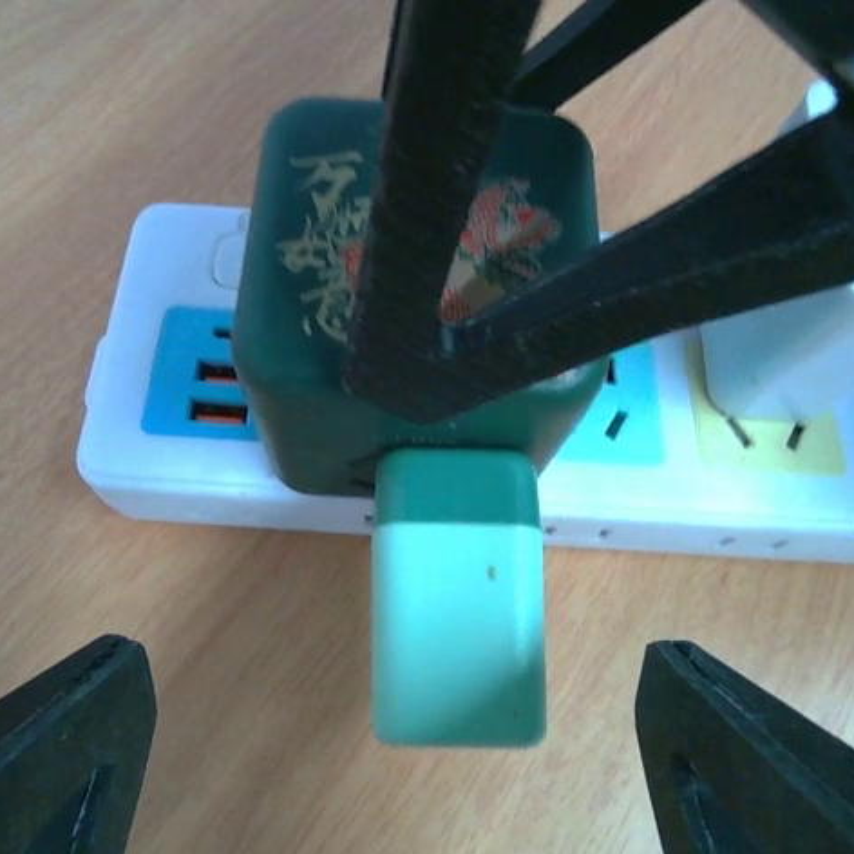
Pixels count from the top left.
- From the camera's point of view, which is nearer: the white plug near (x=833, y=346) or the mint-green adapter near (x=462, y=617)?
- Of the white plug near (x=833, y=346) and the mint-green adapter near (x=462, y=617), nearest the camera position is the mint-green adapter.
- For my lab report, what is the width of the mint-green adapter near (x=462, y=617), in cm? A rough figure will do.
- The breadth of the mint-green adapter near (x=462, y=617) is about 3 centimeters.
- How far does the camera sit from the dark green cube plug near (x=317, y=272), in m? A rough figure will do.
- Relative to the camera, the dark green cube plug near (x=317, y=272) sits at a depth of 0.11 meters.
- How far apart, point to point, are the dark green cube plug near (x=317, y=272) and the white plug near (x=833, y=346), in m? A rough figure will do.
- The vector from the dark green cube plug near (x=317, y=272) to the white plug near (x=833, y=346) has a length of 0.10 meters.
